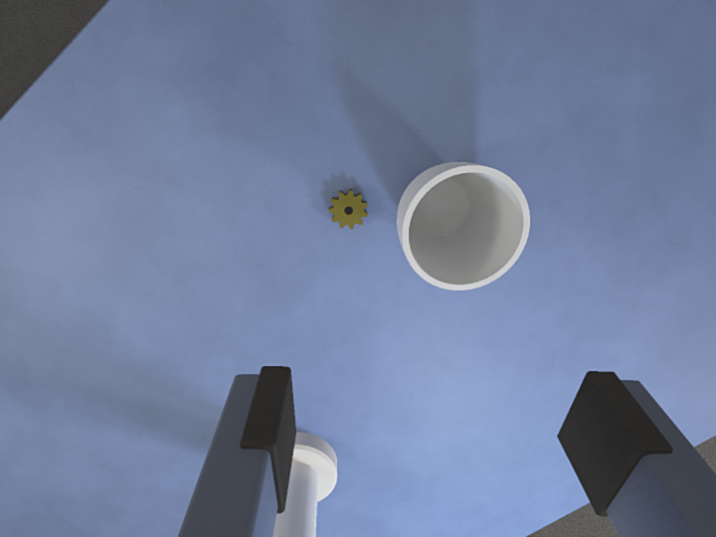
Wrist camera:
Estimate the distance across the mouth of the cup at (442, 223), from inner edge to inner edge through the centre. 3.0 inches
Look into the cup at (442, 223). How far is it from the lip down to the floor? 2.9 inches
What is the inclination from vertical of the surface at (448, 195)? 90 deg
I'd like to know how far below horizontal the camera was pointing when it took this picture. 69 deg
